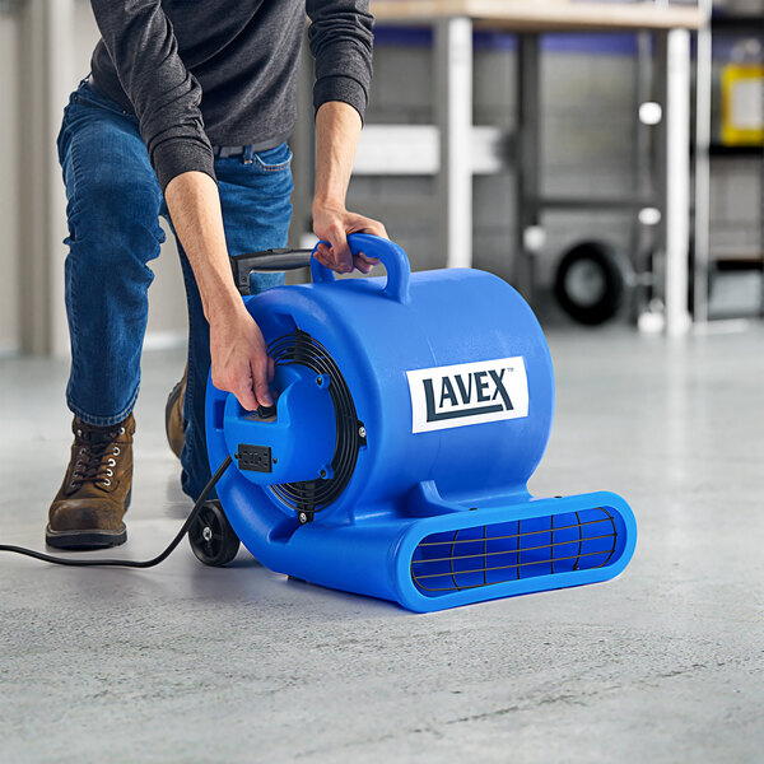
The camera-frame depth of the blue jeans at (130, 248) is 10.1 ft.
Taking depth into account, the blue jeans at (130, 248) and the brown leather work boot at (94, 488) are 1.1 ft apart.
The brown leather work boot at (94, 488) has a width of 0.3 ft.
